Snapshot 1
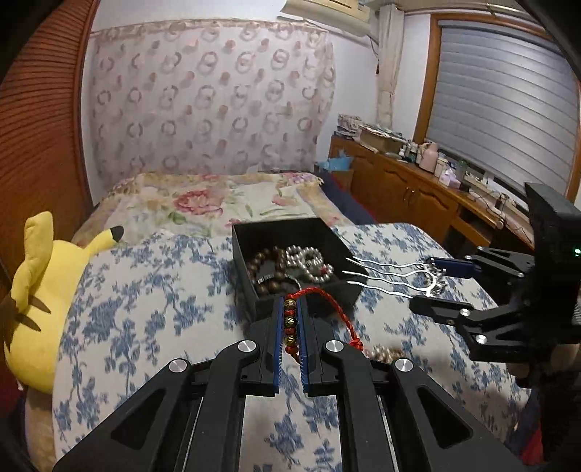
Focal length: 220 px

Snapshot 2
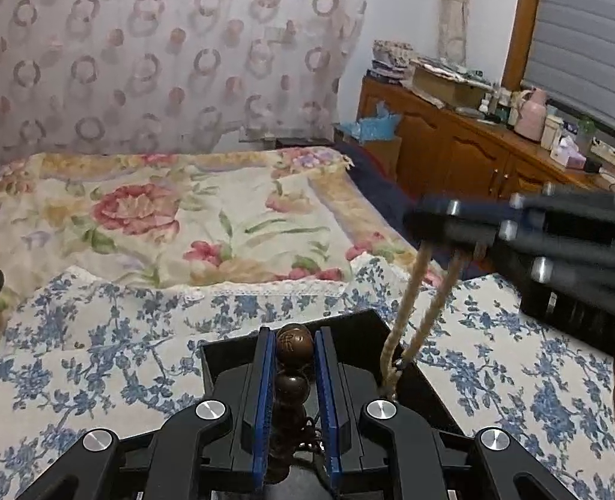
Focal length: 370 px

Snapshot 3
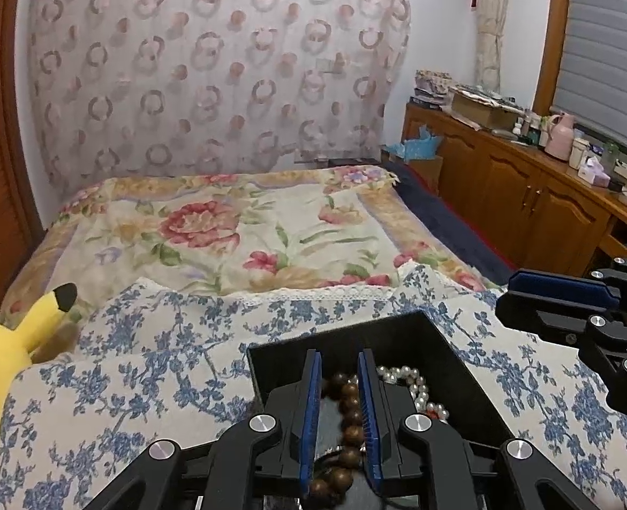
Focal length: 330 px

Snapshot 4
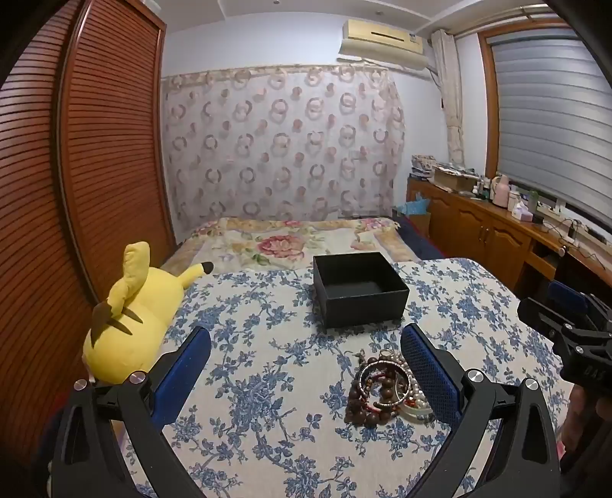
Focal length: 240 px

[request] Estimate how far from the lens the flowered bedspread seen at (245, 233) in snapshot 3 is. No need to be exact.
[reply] 95 cm.
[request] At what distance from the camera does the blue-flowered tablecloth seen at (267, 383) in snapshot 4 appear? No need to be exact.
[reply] 26 cm.
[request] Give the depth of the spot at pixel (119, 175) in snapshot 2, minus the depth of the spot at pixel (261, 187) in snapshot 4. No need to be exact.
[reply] -101 cm.
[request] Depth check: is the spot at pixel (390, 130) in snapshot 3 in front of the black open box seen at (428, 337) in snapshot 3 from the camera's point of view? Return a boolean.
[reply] False
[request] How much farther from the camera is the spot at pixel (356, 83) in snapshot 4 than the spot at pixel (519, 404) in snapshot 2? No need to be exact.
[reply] 145 cm.
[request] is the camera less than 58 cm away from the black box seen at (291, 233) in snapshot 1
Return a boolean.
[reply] True
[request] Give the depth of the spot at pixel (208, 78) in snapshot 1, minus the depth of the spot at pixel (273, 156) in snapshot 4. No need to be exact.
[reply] -59 cm.
